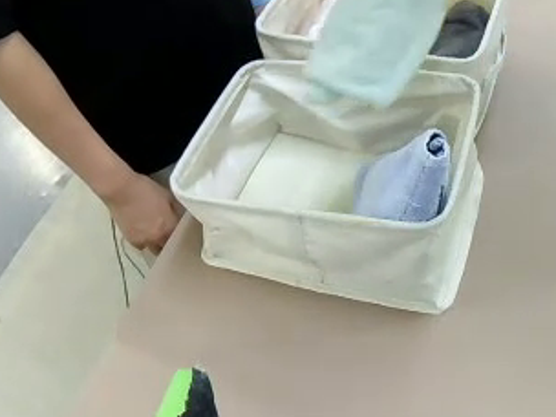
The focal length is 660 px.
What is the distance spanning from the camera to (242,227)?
0.65 meters

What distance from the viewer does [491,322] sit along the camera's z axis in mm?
629

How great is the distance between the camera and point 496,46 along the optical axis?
754 millimetres

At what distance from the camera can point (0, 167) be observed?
7.661 ft

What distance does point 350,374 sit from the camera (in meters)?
0.62

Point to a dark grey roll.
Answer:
[459,32]

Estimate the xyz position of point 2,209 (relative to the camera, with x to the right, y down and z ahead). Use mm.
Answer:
(-964, 4, 2181)

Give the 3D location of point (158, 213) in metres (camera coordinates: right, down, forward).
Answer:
(-0.167, 0.006, 0.911)

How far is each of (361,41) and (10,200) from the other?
197.4 cm

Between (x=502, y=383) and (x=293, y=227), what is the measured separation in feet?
0.81

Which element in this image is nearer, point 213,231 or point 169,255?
point 213,231

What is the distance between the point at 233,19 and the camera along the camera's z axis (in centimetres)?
89.3

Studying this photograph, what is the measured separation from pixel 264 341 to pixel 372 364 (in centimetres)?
11.2

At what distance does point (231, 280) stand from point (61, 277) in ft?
4.49

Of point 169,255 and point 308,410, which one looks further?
point 169,255

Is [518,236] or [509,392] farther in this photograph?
[518,236]

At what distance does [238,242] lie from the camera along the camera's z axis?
26.53 inches

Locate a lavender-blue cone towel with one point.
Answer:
[408,178]

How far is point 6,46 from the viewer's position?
69.4cm
